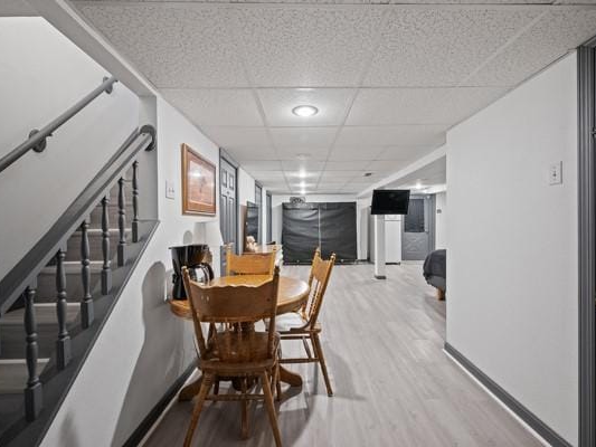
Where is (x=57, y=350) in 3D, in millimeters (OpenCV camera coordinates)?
(-991, 524, 1219)

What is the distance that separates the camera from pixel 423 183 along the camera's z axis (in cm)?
678

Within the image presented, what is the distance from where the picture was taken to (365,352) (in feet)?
9.36

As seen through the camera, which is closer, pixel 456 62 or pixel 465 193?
pixel 456 62

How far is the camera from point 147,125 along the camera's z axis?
200cm

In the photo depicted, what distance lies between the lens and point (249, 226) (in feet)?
17.0

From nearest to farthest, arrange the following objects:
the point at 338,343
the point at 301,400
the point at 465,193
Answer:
the point at 301,400 → the point at 465,193 → the point at 338,343

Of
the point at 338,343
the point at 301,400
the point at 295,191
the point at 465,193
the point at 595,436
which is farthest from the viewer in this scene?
the point at 295,191

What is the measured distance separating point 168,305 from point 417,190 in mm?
8103

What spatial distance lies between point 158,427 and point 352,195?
26.8 feet

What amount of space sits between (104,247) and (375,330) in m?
2.96

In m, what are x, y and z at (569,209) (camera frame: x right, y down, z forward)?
(1.45, -0.07, 1.51)

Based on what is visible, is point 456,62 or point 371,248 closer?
point 456,62

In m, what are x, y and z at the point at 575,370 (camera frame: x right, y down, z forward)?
(1.45, 0.77, 1.49)

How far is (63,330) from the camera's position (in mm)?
1234

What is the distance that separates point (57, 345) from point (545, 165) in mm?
2613

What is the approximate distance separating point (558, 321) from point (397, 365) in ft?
4.44

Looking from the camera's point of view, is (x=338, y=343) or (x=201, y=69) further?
(x=338, y=343)

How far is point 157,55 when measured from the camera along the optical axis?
154 centimetres

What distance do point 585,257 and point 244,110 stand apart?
2307 millimetres

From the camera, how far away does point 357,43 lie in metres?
1.41

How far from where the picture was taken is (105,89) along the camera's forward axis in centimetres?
237

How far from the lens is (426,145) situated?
3.36 meters
